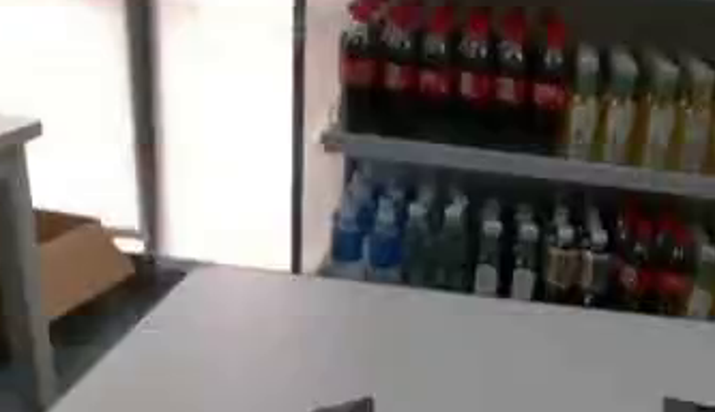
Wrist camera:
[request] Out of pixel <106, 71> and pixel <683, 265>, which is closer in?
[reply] pixel <683, 265>
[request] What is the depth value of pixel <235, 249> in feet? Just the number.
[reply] 7
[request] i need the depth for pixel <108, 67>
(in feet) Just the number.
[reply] 7
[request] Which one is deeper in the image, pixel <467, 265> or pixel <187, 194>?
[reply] pixel <187, 194>
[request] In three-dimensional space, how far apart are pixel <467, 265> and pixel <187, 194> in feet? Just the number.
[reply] 4
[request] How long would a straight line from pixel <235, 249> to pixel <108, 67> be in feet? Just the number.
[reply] 2
